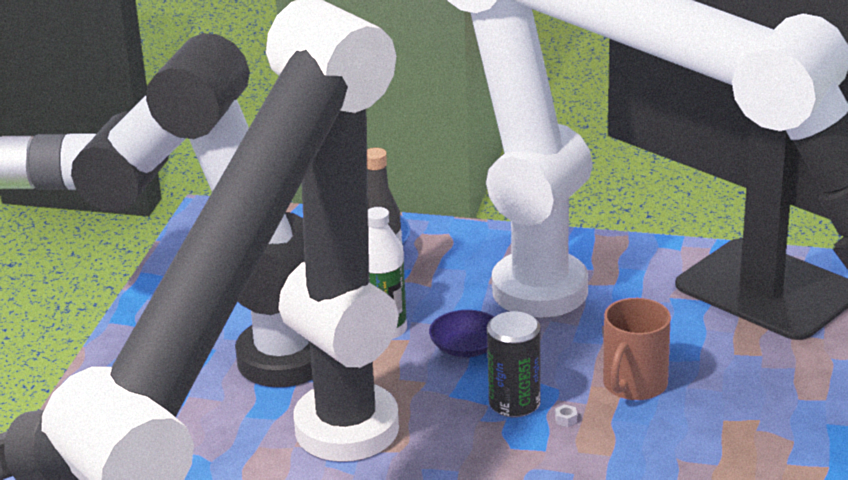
Q1. How much distance separates the camera from the mug at (636, 348)? Tell me briefly.
A1. Looks like 7.2 ft.

Q2. Does the surface at (815, 360) sit beyond the 10 ft mark from the camera?
A2. no

Q3. what's the real distance the mug at (636, 348) to the bowl at (461, 332)
Tell me briefly.
A3. Close to 0.9 ft.

Q4. Estimate the camera's range to the nut at (566, 415). Tell me briefly.
A4. Maybe 7.2 ft.

Q5. how far away is the can at (514, 364) from the camera in this shot
Answer in a sentence.
A5. The camera is 7.1 ft from the can at (514, 364).

